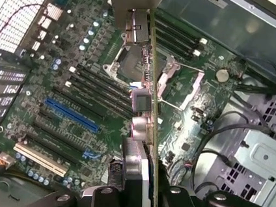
Estimate the distance that separates the point at x=84, y=17 and the green board at x=41, y=98.
[a] 19.4 cm
[b] 13.9 cm
[c] 9.9 cm
b
I want to know how far the point at x=58, y=42 is from the camera.
[a] 37.9 cm
[b] 62.0 cm
a
Depth estimate for the point at x=139, y=56, please.
[a] 150.8 cm
[b] 38.8 cm
[c] 95.9 cm
[d] 61.0 cm
b
The point at x=30, y=181: more than 20 cm from the lens or not?
[a] No
[b] Yes
b
Estimate the camera's range to the green board at x=41, y=98.
[a] 70.6 cm
[b] 38.4 cm
[c] 129.7 cm
b
